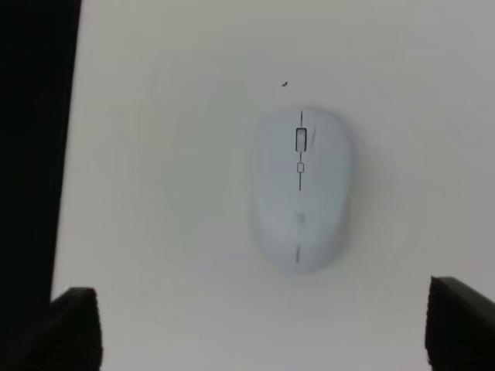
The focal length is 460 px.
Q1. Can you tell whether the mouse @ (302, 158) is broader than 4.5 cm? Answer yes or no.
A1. yes

